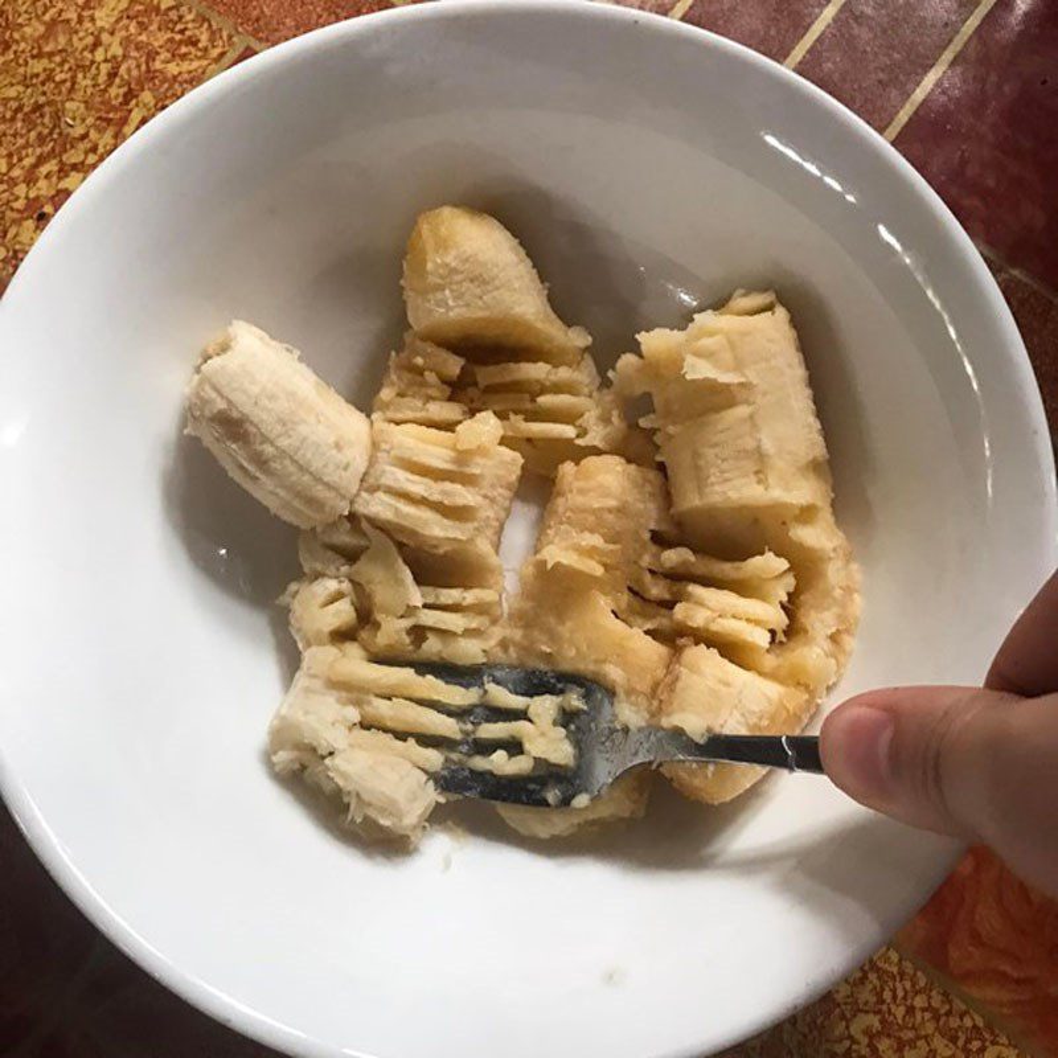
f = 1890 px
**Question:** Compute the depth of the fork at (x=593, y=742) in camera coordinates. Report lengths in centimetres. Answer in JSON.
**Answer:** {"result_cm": 35.6}

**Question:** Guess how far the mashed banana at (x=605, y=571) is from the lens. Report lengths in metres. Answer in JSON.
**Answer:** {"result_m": 0.367}

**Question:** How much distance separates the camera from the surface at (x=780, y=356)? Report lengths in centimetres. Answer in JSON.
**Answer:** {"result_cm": 35.8}

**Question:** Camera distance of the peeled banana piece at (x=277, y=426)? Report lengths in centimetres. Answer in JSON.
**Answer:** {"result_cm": 35.5}

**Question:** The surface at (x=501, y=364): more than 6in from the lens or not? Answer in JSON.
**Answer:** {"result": true}

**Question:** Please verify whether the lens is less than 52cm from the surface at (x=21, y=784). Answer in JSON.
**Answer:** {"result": true}

